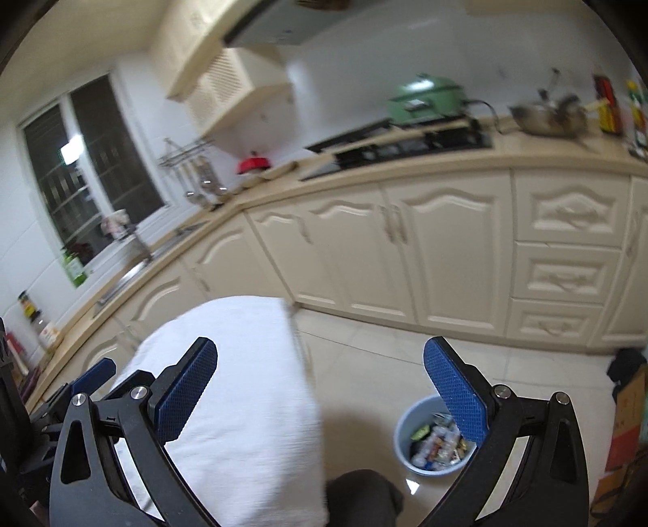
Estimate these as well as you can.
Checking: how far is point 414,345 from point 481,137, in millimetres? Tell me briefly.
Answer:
Close to 860 mm.
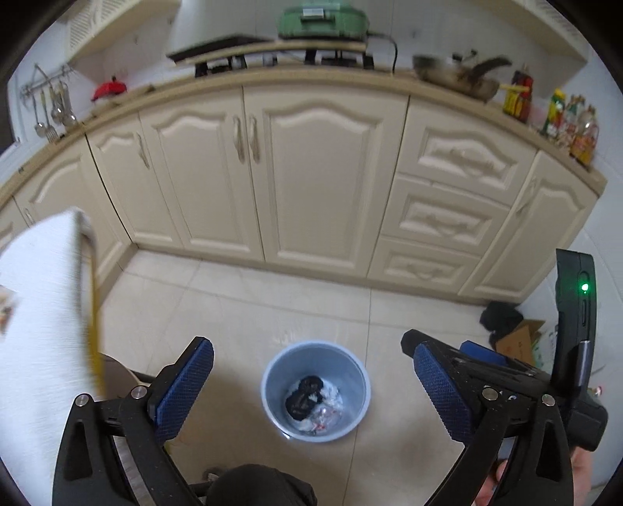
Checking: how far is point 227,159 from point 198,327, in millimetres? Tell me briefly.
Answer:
Close to 581 mm.
